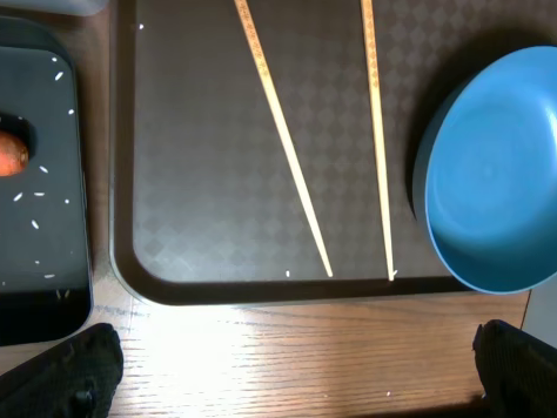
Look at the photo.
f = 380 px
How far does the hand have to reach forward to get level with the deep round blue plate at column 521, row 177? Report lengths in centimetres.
Approx. 26.7 centimetres
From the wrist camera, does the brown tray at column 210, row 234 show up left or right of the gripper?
Left
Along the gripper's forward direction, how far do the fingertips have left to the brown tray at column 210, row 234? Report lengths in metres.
Approx. 0.178 metres
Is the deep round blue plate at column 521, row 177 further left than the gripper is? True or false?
False
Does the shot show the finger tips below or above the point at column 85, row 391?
Above
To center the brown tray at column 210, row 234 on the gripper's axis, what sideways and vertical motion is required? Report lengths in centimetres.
Left 6.3 centimetres, down 7.3 centimetres
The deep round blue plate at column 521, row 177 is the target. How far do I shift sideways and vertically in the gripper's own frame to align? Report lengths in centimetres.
Right 21.5 centimetres, down 6.2 centimetres
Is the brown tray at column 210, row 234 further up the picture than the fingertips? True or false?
True
